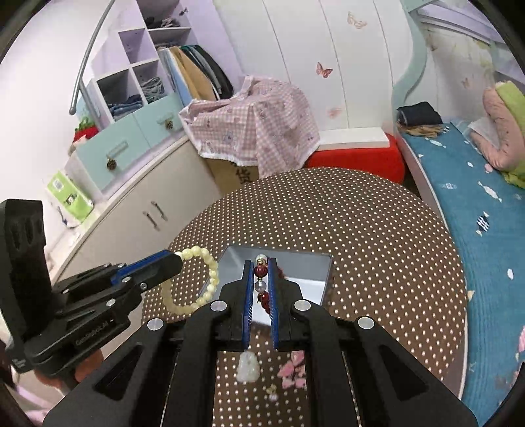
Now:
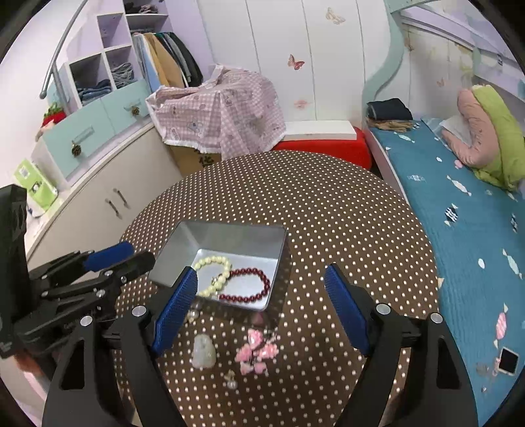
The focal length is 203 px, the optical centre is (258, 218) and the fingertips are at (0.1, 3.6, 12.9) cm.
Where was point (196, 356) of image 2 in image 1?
[240, 371]
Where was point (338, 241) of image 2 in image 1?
[377, 263]
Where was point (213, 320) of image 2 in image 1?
[259, 338]
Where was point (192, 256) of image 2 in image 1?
[238, 274]
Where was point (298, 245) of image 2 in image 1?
[340, 267]
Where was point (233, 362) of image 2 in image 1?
[276, 377]
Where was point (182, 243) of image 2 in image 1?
[230, 265]
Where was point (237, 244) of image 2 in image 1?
[283, 267]
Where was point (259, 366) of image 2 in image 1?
[300, 381]
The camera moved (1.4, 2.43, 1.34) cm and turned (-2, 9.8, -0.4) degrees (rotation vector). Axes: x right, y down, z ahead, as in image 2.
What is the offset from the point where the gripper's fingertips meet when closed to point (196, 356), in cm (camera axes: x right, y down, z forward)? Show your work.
In image 1: (240, 371)
Lens distortion: too large to triangulate
Depth ≈ 18.3 cm
Right of the camera ≈ -7.0 cm
Down from the camera ≈ 15.6 cm
Offset = (right, down, depth) - fingertips = (-7.0, 15.6, 18.3) - (0.1, 3.6, 12.9) = (-7.1, 12.0, 5.4) cm
Would closing now pinch that exact spot? no
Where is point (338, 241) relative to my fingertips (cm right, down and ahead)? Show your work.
In image 1: (377, 263)
Lens distortion: too large to triangulate
Depth ≈ 26.6 cm
Right of the camera ≈ 11.1 cm
Down from the camera ≈ 3.2 cm
Offset = (right, down, depth) - fingertips = (11.1, 3.2, 26.6) - (0.1, 3.6, 12.9) = (11.0, -0.4, 13.7) cm
Would closing now pinch that exact spot? no
